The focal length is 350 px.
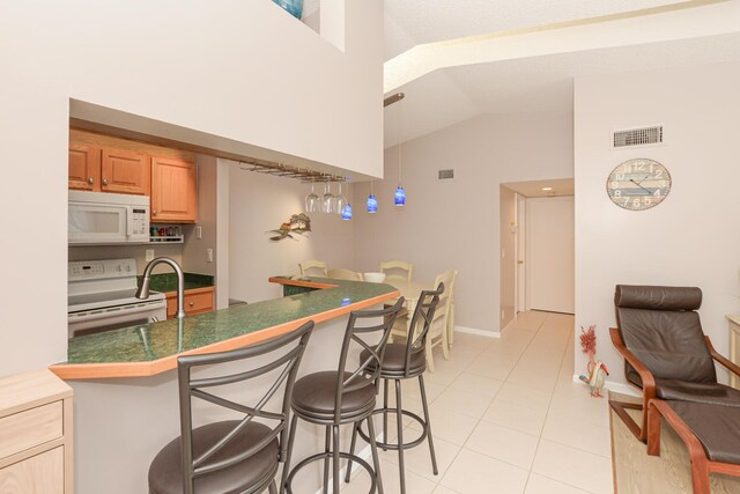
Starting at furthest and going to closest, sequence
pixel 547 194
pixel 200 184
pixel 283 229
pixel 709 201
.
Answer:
pixel 547 194 > pixel 283 229 > pixel 200 184 > pixel 709 201

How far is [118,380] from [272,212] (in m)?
3.69

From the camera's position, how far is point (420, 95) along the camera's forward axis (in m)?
4.18

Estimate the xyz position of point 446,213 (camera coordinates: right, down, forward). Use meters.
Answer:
(1.18, -0.52, 5.39)

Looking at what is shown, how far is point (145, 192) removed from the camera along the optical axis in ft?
11.3

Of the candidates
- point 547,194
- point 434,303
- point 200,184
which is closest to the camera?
point 434,303

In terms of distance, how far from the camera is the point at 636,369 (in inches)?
101

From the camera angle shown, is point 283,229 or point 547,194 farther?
point 547,194

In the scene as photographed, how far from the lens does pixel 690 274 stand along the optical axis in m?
3.10

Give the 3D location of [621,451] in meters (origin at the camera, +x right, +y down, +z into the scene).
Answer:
(1.72, 1.40, 2.40)

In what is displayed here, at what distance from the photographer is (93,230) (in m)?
2.91

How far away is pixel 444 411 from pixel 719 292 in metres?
2.59

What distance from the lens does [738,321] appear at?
2.74 m

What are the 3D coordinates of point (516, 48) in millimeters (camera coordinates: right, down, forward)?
(1403, -1907, 3359)

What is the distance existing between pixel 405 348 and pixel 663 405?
5.42 feet

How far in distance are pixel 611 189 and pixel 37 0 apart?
13.2 ft

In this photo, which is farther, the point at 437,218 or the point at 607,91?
the point at 437,218

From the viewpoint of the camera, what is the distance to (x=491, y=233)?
5000 millimetres

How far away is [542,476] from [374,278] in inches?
98.0

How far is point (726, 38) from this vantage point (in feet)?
9.11

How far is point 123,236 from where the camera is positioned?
309 cm

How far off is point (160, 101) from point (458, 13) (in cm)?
243

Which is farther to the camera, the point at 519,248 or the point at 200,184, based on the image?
the point at 519,248
